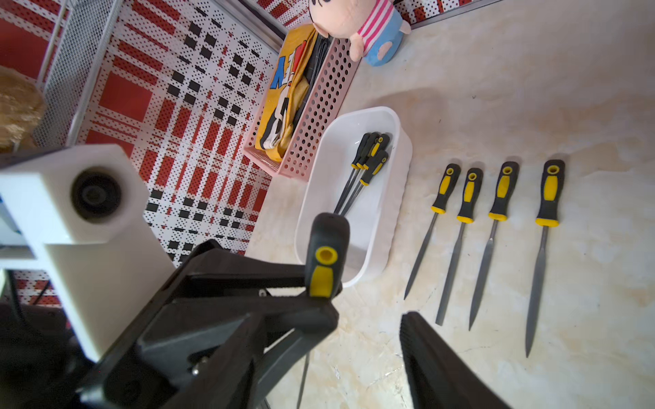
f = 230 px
Ignoring sideways offset, the storage box near (x=402, y=149) is ahead of the fingertips along the tool axis by 25.0 cm.
In this image, the storage box near (x=402, y=149) sits on the gripper's right.
Aligning the fingers with the storage box near (x=402, y=149), as seen in the wrist camera, takes a vertical move of 0.7 cm up.
